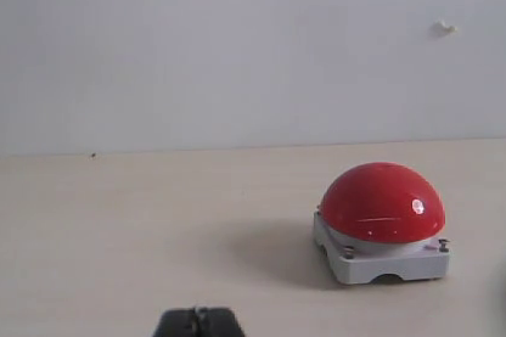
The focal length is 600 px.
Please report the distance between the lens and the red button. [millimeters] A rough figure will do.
443
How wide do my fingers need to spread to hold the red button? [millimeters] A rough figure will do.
87
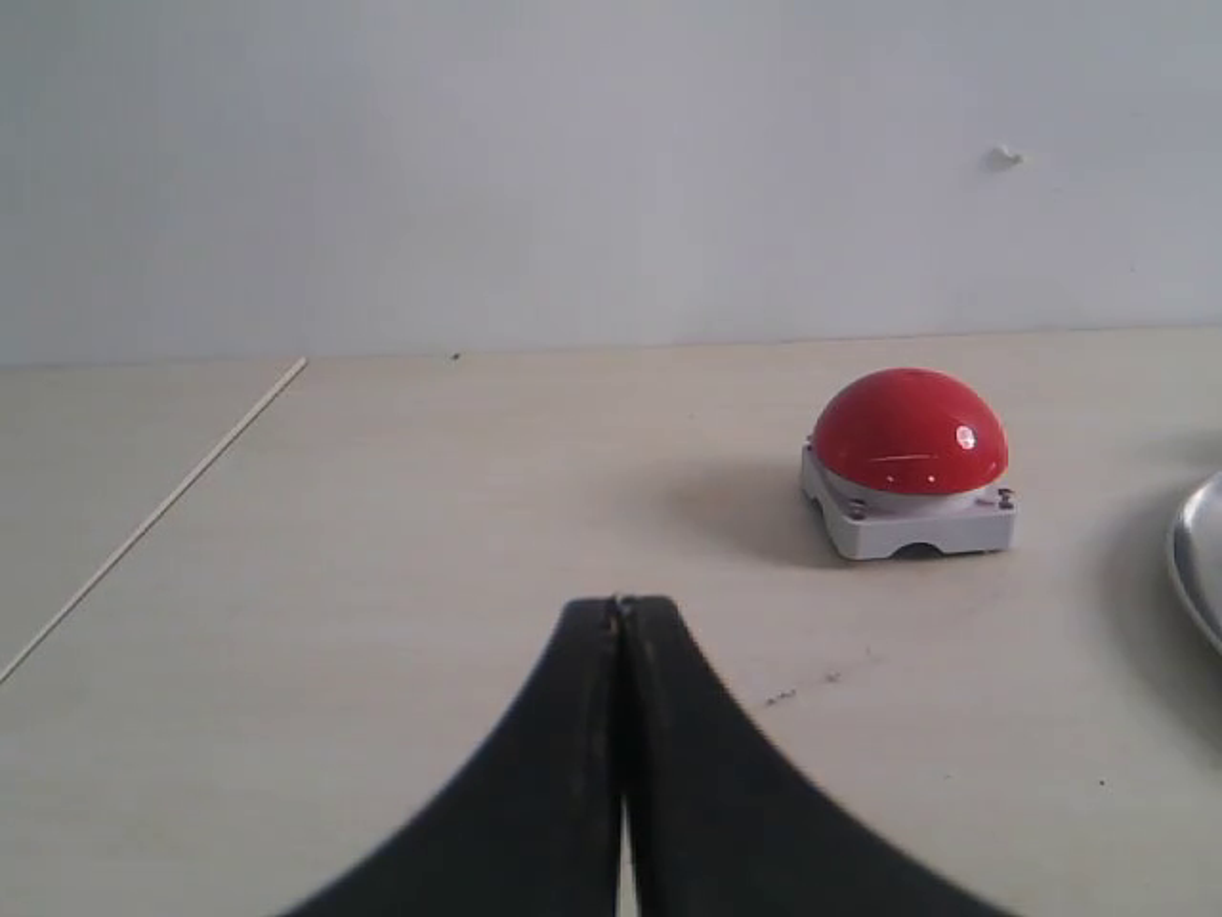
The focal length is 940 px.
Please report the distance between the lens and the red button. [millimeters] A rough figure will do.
443
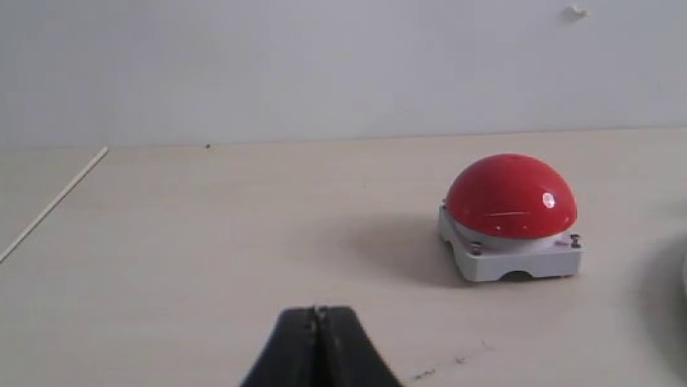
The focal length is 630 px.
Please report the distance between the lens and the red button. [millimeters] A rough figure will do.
444
